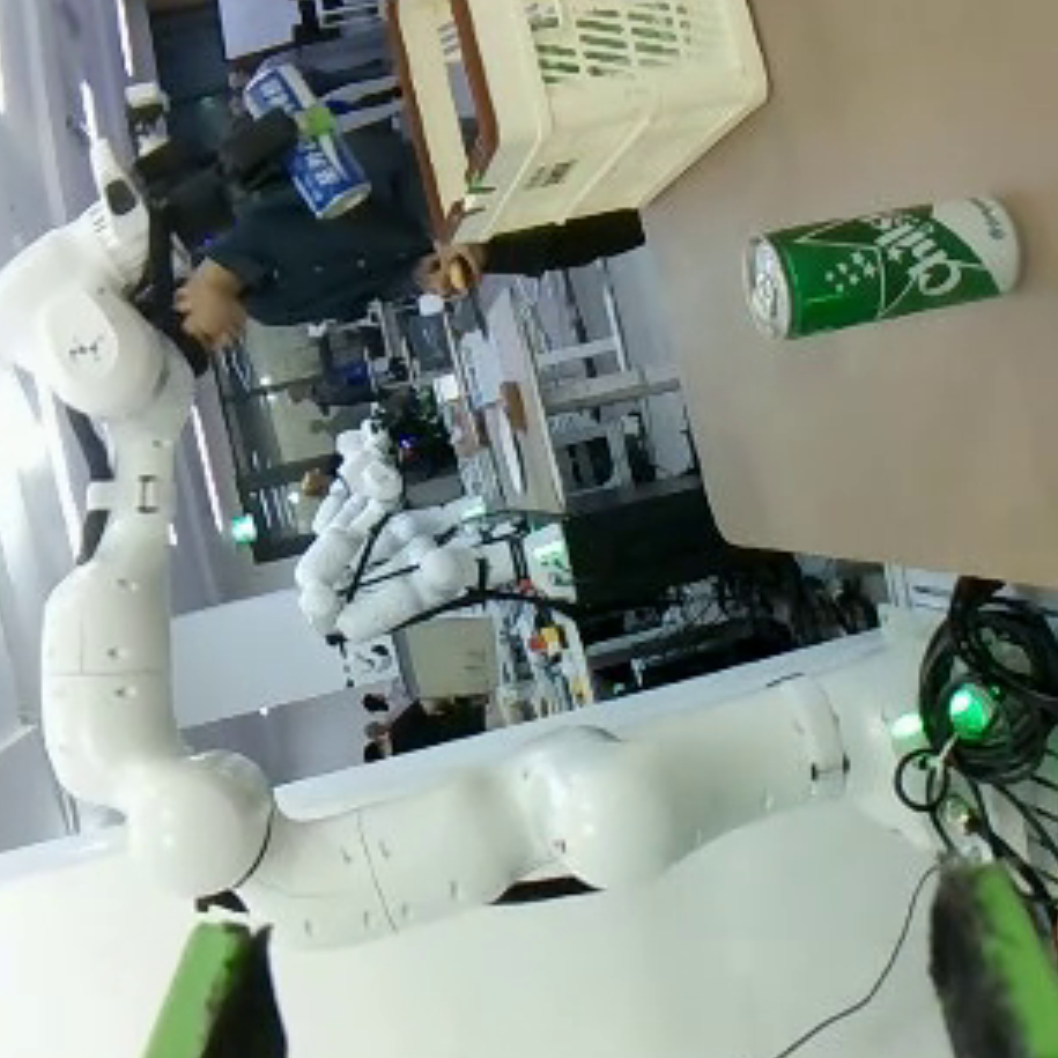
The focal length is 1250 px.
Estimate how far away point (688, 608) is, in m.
3.426
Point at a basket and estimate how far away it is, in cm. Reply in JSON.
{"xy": [570, 15], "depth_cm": 78.4}
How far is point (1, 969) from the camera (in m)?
1.949
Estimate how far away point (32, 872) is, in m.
1.959
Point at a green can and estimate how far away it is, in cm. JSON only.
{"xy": [886, 265], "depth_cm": 57.9}
